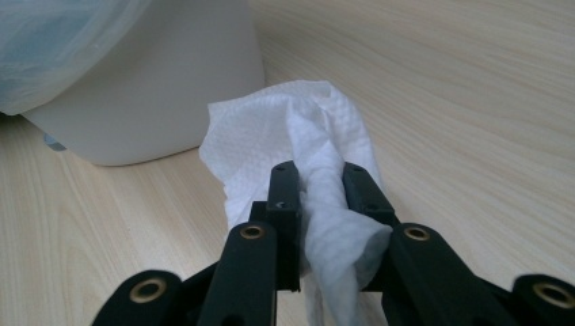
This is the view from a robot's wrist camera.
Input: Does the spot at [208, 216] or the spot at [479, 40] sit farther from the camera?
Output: spot at [479, 40]
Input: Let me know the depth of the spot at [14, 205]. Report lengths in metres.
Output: 0.237
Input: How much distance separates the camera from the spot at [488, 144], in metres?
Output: 0.198
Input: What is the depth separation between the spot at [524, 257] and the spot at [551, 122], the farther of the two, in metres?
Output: 0.044
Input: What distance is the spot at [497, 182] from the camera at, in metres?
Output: 0.182
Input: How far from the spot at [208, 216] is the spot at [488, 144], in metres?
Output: 0.197
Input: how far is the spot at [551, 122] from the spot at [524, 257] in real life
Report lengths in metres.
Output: 0.104
